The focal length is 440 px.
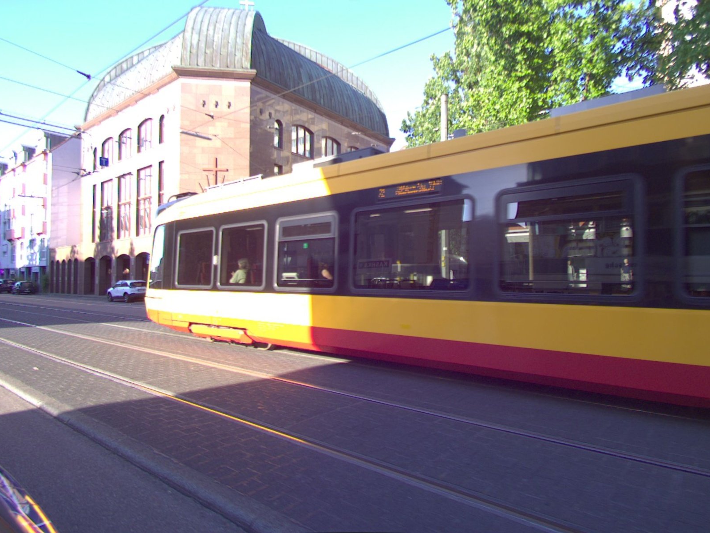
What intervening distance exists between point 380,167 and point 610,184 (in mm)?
3039

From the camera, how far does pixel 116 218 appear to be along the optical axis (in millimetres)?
38946

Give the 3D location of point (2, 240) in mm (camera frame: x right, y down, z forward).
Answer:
(-50134, -3640, 63402)

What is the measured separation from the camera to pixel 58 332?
470 inches

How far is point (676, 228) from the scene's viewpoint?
631cm

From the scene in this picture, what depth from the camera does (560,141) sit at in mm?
4925

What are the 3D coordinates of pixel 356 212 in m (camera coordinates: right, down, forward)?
(0.03, -0.80, 6.82)

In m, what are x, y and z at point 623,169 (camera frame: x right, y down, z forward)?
(2.76, -0.96, 4.52)

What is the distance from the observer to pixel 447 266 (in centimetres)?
804

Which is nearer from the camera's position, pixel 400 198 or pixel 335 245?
pixel 400 198

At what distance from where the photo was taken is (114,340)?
10.2 m

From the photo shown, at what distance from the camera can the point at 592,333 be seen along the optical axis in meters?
4.63

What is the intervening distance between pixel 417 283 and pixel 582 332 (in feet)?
7.02

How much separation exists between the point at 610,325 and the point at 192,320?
8016mm

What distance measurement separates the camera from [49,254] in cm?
5018

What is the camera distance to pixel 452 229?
325 inches

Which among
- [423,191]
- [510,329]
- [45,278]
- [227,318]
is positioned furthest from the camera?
[45,278]

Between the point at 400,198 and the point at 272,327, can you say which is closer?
the point at 400,198

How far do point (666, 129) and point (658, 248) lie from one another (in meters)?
2.74

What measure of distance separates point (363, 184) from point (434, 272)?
86.3 inches

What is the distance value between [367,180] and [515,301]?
2.82m

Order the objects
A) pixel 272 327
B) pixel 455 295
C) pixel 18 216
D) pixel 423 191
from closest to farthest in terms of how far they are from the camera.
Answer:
pixel 455 295, pixel 423 191, pixel 272 327, pixel 18 216

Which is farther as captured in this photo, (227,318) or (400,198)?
(227,318)
